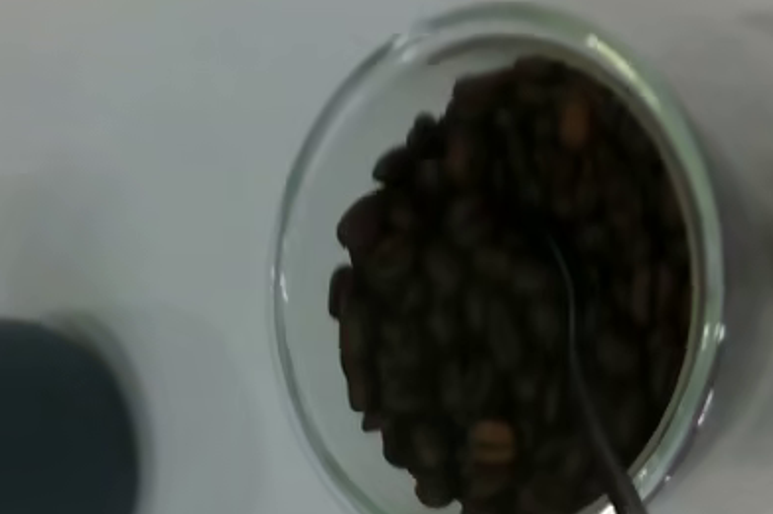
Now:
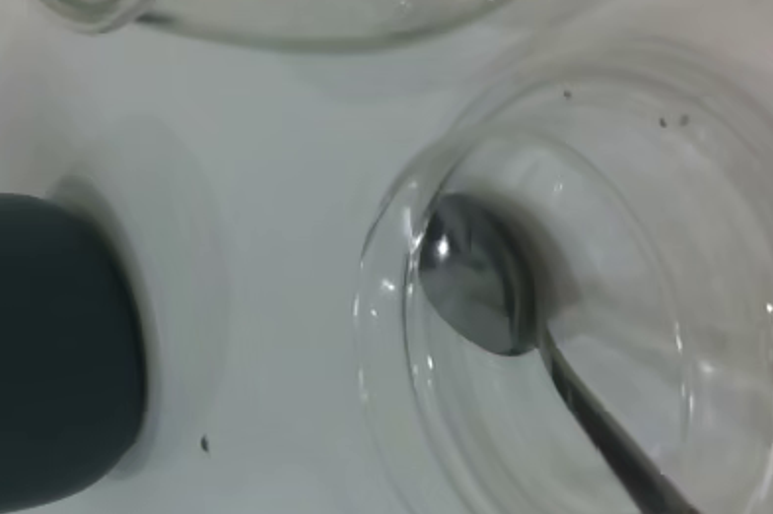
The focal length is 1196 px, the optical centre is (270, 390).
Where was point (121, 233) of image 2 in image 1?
[139, 392]
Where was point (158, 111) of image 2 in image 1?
[218, 324]
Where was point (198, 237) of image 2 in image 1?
[227, 443]
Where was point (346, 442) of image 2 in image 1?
out of view
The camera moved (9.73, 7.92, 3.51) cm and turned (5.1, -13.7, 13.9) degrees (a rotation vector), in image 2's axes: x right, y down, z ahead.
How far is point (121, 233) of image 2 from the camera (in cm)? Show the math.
In image 1: (139, 392)
Lens distortion: small
Without the rotation = (139, 392) rotated by (-5.1, 13.7, -13.9) degrees = (441, 495)
Shift in x = 441 − 121 = 320 px
Pixels from centre = 441 − 270 = 171 px
Depth = (focal length × move right − pixels from centre × move ahead) / shift = (1196 × 9.73 − 171 × 3.51) / 320 = (11637.08 − 600.21) / 320 = 11036.87 / 320 = 34.5 cm
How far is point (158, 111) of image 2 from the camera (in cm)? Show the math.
In image 1: (218, 324)
Lens distortion: small
Without the rotation = (218, 324) rotated by (-5.1, 13.7, -13.9) degrees = (503, 409)
Shift in x = 503 − 158 = 345 px
Pixels from centre = 503 − 270 = 233 px
Depth = (focal length × move right − pixels from centre × move ahead) / shift = (1196 × 9.73 − 233 × 3.51) / 345 = (11637.08 − 817.83) / 345 = 10819.25 / 345 = 31.4 cm
